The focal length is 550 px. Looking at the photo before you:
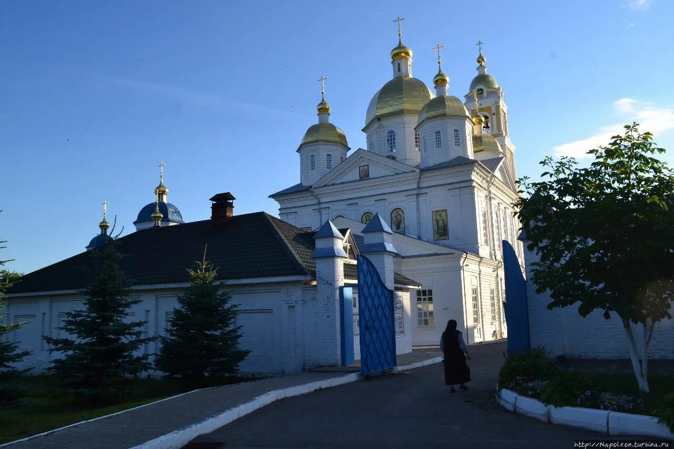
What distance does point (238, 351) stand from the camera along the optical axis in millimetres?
13914

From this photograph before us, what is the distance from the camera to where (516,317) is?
1280cm

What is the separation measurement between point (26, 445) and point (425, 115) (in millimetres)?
29583

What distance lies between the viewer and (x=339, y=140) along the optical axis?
38969 millimetres

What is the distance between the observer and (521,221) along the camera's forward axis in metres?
9.02

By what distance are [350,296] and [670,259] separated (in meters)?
8.57

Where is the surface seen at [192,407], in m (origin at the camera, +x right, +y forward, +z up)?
(-2.34, 8.98, -2.97)

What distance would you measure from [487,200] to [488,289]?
548 cm

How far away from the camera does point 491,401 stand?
9266 millimetres

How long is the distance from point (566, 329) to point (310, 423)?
801cm

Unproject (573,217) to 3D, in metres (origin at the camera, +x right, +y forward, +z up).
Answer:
(3.52, 8.25, 0.10)

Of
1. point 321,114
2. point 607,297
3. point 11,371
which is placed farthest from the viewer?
point 321,114

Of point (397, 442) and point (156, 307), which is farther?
point (156, 307)

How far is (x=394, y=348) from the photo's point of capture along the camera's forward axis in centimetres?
1369

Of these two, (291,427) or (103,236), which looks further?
(103,236)

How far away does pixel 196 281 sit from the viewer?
14.1 meters

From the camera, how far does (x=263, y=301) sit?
16.0 meters

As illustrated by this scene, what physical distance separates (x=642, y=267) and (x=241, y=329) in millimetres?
11240

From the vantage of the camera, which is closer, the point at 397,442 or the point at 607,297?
the point at 397,442

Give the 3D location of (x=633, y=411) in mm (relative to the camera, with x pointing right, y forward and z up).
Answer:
(3623, 6766, -2282)

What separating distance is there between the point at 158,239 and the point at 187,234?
1425 millimetres

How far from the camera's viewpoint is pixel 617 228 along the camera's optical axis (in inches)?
313

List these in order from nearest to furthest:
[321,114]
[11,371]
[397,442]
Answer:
[397,442]
[11,371]
[321,114]
